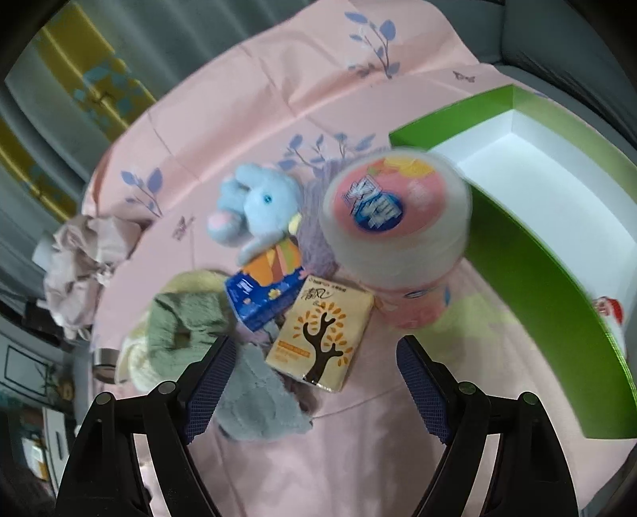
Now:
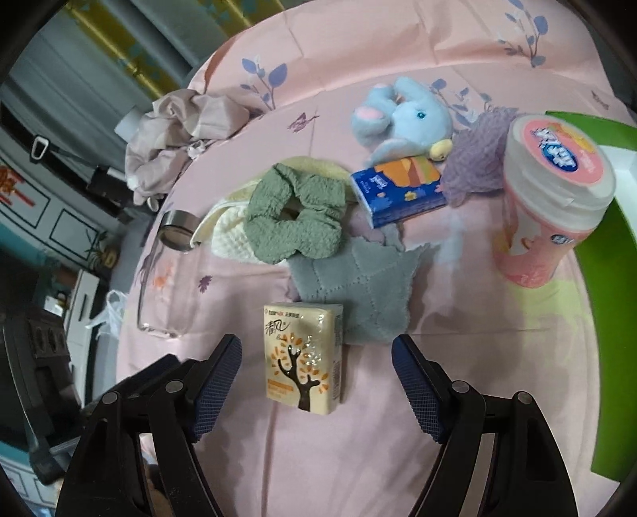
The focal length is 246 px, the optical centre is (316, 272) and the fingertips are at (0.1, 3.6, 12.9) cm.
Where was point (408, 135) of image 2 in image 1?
[262, 226]
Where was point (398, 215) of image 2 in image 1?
[271, 313]
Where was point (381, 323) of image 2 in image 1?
[283, 418]
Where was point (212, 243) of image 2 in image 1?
[133, 380]
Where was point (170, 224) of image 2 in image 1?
[99, 363]
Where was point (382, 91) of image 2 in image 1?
[230, 185]
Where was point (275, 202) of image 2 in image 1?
[165, 333]
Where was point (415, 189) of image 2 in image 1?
[278, 284]
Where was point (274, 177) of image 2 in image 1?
[158, 308]
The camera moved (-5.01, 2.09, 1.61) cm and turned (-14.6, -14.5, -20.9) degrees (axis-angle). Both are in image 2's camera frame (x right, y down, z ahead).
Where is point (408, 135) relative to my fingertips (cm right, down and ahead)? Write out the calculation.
Same point in image 1: (262, 226)
Lens distortion: too large to triangulate
Depth ~ 18.1 cm
Right of the camera ~ 8.1 cm
Down from the camera ~ -12.0 cm
Offset = (right, down, depth) - fingertips = (8.1, -12.0, 18.1) - (0.1, 3.6, 12.9) = (8.0, -15.6, 5.2) cm
If I closed now, would that point be between the fingertips? no
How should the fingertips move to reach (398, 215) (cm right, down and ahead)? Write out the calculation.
Same point in image 1: (271, 313)
Lens distortion: too large to triangulate
Depth ~ 18.2 cm
Right of the camera ~ 6.5 cm
Down from the camera ~ -4.5 cm
Offset = (right, down, depth) - fingertips = (6.5, -4.5, 18.2) - (0.1, 3.6, 12.9) = (6.4, -8.1, 5.3) cm
If I closed now, would that point be between the fingertips? no
